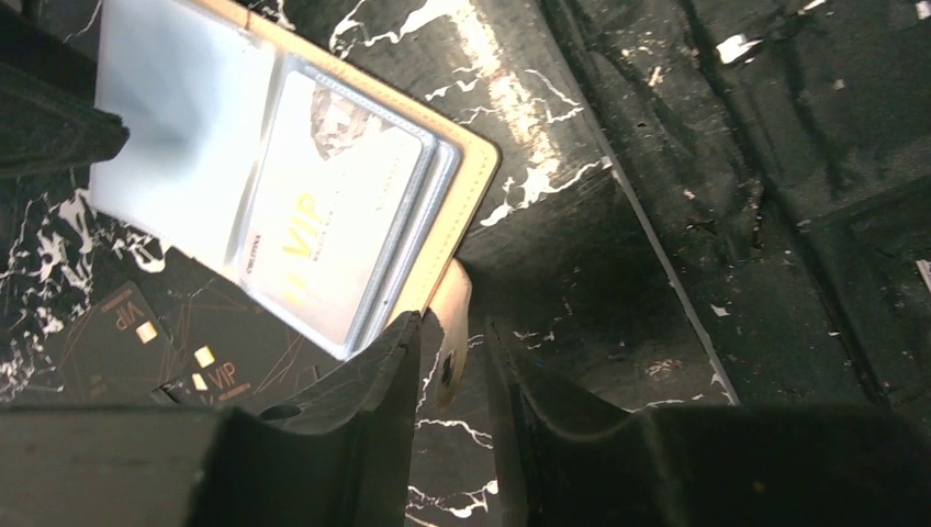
the black VIP card at (114,357) distance along gripper axis ... 5 cm.
sideways alignment to the black VIP card at (114,357) ... Left: 19 cm.
